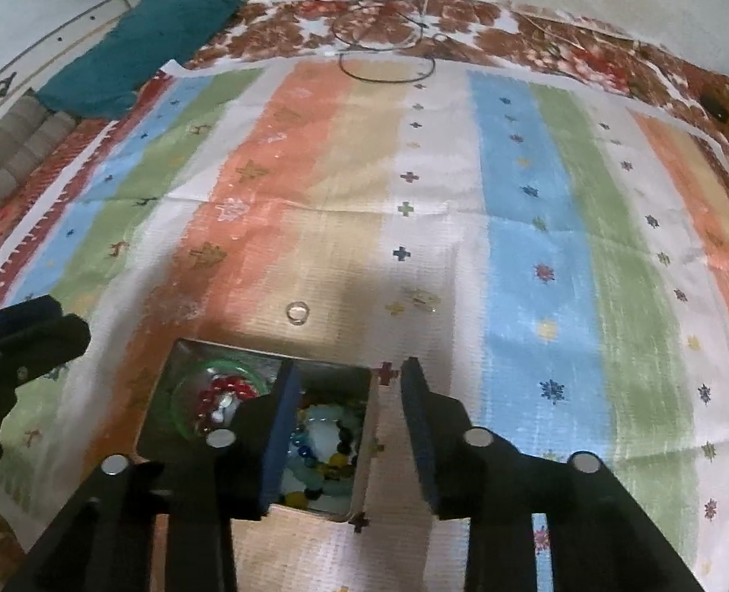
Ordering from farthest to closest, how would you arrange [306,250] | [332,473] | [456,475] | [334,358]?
1. [306,250]
2. [334,358]
3. [332,473]
4. [456,475]

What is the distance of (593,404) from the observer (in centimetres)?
24.3

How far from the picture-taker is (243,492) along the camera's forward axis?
0.066 metres

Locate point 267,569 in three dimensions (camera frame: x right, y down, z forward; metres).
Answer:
(-0.064, 0.186, 0.187)

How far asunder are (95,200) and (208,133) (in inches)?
7.98

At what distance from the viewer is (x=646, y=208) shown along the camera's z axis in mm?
361

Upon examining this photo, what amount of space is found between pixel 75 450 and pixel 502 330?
391 mm

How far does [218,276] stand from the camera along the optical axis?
1.064ft

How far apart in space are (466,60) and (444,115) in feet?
0.805

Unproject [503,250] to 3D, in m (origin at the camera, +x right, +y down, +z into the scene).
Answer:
(0.132, -0.042, 0.325)

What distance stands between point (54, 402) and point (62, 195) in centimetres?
38.9

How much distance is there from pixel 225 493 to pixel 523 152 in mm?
481

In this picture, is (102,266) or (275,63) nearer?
(102,266)

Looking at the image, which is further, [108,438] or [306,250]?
[306,250]

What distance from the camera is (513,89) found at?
0.515 meters

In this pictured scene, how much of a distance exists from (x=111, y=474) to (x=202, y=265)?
0.299m

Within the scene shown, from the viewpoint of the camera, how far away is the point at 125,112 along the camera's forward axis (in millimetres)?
549

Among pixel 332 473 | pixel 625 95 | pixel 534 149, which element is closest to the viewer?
pixel 332 473

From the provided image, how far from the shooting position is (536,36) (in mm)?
607

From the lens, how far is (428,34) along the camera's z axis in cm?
63.0

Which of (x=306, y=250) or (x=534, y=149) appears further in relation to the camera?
(x=534, y=149)

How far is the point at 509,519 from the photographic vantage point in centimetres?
5.6

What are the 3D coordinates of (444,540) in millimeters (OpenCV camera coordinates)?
(54, 163, 197)
